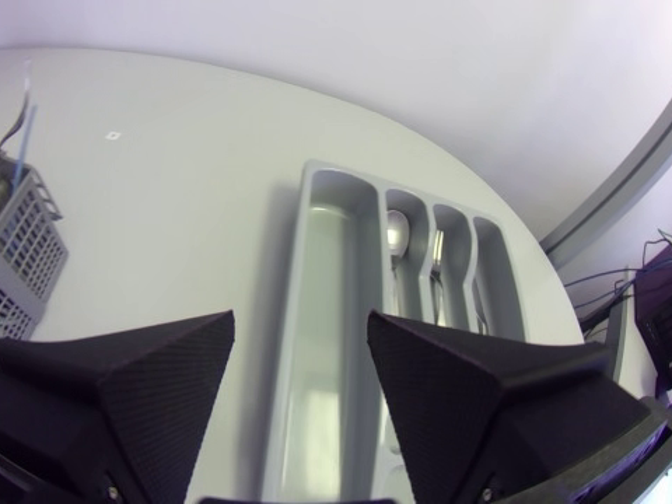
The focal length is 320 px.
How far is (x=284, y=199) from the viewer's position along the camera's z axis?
37.1 centimetres

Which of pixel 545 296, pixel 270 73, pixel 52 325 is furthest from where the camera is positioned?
pixel 270 73

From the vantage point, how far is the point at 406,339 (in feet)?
0.293

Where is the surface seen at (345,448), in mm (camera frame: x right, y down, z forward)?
(12, 170, 238)

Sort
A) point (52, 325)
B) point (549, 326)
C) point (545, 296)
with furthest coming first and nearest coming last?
point (545, 296)
point (549, 326)
point (52, 325)

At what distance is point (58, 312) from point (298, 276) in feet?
0.752

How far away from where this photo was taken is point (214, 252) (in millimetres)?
300

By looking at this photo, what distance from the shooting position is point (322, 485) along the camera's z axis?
0.705ft

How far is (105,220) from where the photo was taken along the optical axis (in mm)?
270

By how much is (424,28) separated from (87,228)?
23.13 inches

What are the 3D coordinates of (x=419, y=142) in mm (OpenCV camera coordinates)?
(161, -205, 563)

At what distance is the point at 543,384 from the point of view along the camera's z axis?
0.046 meters

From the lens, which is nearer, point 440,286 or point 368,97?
point 440,286

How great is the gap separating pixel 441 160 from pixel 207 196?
42.3 centimetres

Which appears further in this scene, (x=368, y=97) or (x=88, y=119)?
(x=368, y=97)

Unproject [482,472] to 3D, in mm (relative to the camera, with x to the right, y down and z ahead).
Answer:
(31, 46, 49)

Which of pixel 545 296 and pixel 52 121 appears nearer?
pixel 52 121

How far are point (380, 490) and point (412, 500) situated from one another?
0.063 m

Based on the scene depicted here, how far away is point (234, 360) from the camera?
0.827 ft

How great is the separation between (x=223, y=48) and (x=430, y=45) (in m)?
0.387

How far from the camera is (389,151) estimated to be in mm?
507

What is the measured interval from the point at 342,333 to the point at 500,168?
60.3 centimetres

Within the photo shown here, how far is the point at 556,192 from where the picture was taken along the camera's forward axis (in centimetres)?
69.8
